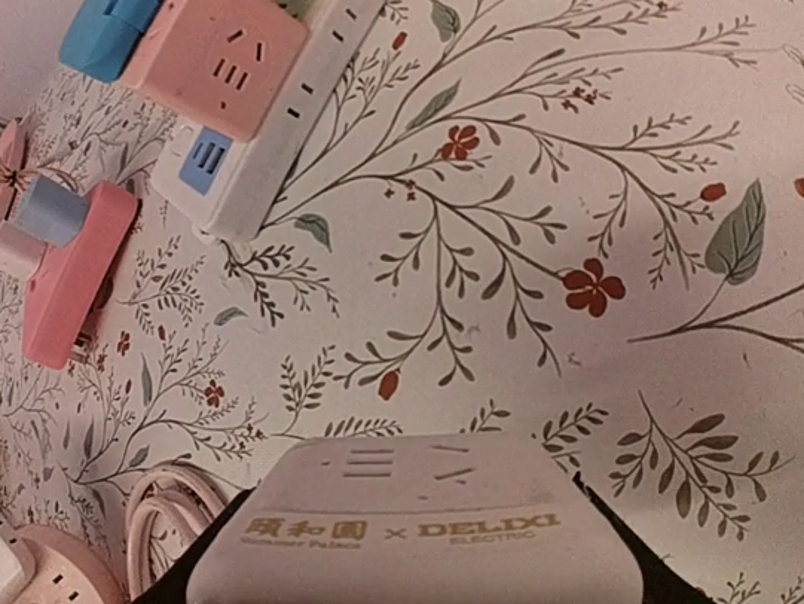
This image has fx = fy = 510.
Query: Would the hand remain short of the pink socket block at pixel (219, 51) following a 0.2 meters forward move along its axis? (Y/N)
Result: N
Query: Distance and direction, both horizontal and vertical, from the gripper's aim to the pink socket block at pixel (219, 51)? In metres, please.
Result: 0.076 left, 0.084 up
Query: How much space is there between your fingertips and the white square adapter at pixel (456, 524)? In metres, please. Number only.
Result: 0.029
